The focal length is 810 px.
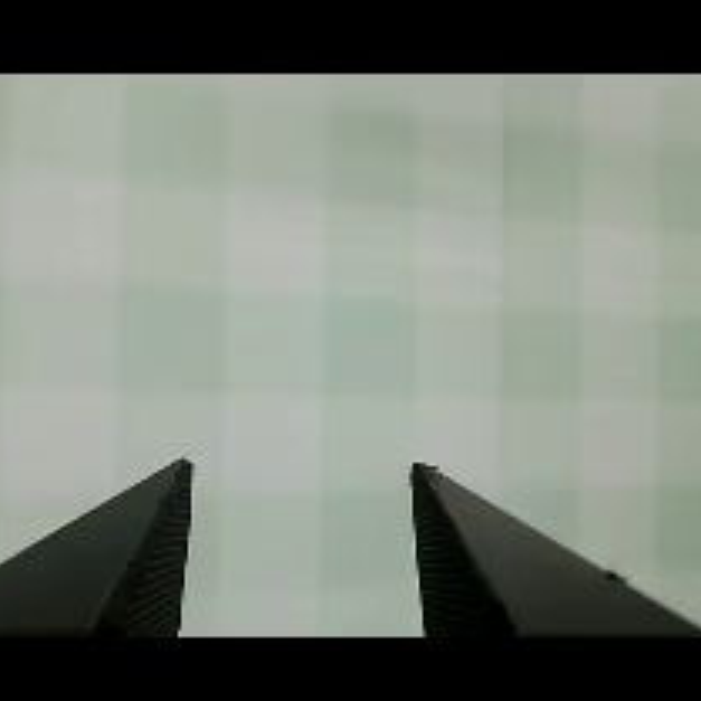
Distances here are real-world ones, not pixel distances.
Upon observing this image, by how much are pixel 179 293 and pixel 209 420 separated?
4.8cm

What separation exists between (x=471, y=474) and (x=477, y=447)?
0.011 metres

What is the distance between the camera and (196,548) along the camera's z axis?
0.292m

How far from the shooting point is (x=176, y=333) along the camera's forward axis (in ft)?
0.964

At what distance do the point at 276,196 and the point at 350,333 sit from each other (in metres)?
0.060

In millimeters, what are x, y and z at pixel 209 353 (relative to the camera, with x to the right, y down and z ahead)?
(-52, 1, 297)

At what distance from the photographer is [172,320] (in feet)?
0.963

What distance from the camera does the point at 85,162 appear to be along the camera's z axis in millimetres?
286

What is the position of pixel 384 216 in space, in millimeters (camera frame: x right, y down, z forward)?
(13, -53, 322)

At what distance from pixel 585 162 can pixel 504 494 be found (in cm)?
14.6

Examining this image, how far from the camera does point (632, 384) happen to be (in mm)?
355

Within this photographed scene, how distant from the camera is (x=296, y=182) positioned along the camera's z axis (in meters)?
0.311

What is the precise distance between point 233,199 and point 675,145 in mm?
202

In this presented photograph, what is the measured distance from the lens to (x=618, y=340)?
354mm

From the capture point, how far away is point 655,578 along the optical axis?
13.98 inches

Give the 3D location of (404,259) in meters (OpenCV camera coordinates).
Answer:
(0.021, -0.036, 0.324)

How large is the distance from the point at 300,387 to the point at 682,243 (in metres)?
0.188

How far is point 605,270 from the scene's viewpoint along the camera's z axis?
1.159 feet
